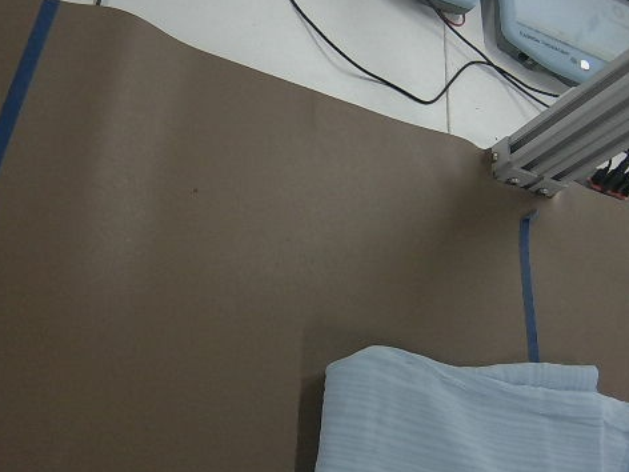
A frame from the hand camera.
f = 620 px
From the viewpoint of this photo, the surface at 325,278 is 17 in away.
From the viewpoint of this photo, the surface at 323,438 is 15 in away.
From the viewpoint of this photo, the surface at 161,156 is 16 in away.
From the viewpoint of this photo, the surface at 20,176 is 14 in away.
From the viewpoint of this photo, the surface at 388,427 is 16 in away.
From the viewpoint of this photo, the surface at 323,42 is 26 in away.
